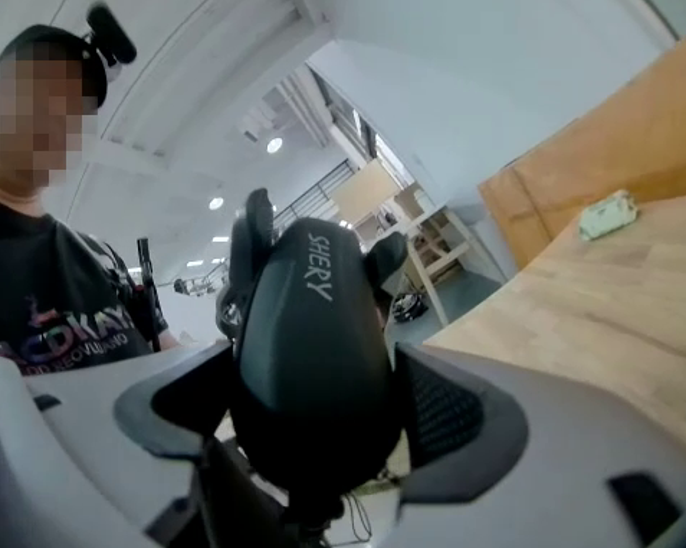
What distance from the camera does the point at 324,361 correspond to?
8.7 centimetres

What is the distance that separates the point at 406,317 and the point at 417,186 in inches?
57.24

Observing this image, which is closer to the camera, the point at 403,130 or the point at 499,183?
the point at 499,183

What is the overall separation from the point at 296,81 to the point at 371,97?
2.755m

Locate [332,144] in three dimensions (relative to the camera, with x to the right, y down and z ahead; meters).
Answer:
(-0.179, -3.267, 4.853)

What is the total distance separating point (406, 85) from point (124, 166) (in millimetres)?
2269

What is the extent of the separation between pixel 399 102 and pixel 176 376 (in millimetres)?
1916

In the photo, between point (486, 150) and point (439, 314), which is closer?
point (486, 150)

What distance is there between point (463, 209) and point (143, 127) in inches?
109.95

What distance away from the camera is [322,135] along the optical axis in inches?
188.51

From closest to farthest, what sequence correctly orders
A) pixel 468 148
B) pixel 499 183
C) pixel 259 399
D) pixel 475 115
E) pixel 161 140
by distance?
pixel 259 399 < pixel 475 115 < pixel 499 183 < pixel 468 148 < pixel 161 140

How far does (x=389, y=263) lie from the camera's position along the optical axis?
12.7 centimetres

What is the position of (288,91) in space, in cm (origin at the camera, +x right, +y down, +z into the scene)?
(-100.6, -368.6, 331.4)

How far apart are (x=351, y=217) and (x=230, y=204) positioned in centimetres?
335.2

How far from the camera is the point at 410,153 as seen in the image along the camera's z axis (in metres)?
1.908

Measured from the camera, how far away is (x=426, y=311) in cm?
204.6

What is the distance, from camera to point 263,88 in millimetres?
1304

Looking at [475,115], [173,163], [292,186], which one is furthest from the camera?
[292,186]

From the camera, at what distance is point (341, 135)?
4.688 m

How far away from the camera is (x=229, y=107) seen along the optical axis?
1.272 meters

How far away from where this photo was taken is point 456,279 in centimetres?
210.8

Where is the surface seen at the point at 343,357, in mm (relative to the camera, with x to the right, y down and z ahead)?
(0, 35, 91)

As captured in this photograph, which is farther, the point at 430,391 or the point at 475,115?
the point at 475,115
